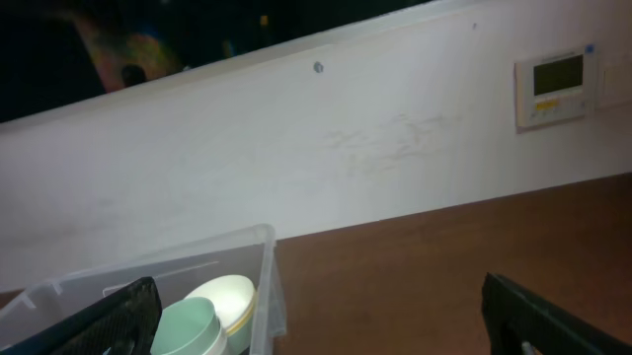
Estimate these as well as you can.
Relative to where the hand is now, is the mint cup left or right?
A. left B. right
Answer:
A
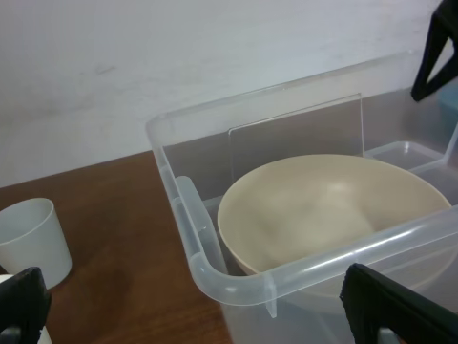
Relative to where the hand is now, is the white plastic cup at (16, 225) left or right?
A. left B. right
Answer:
A
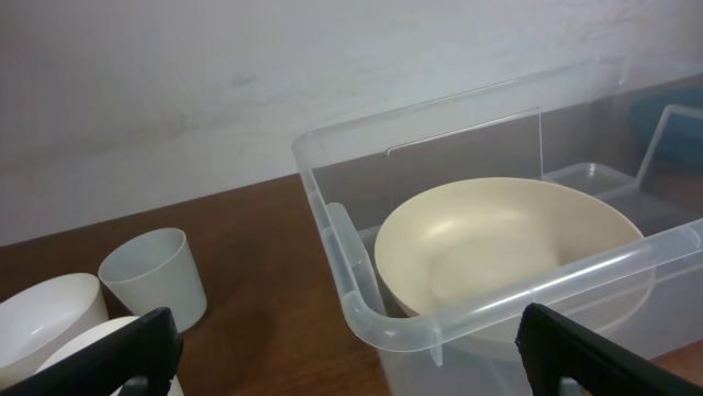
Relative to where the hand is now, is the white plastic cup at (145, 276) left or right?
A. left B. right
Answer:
A
